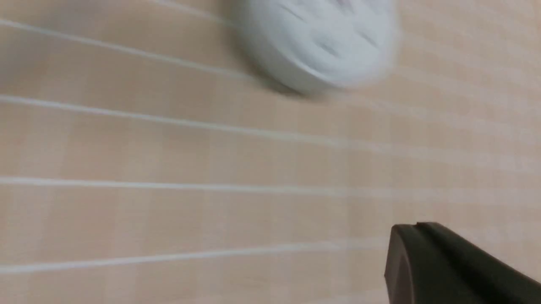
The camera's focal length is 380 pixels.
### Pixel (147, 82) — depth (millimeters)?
I'd say 244 millimeters.

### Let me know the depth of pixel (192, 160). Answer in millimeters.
Close to 249 millimeters.

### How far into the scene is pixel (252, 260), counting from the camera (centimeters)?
Pixel (252, 260) sits about 25.9 centimeters away.

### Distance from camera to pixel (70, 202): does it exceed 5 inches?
Yes

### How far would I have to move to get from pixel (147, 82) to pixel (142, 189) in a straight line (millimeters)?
Just about 69 millimeters.

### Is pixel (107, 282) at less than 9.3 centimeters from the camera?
No

